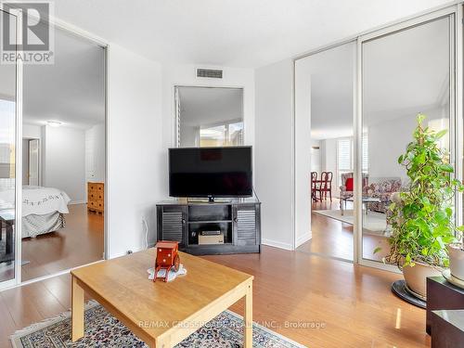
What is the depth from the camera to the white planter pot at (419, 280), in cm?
189.0
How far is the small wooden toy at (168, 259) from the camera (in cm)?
142.6
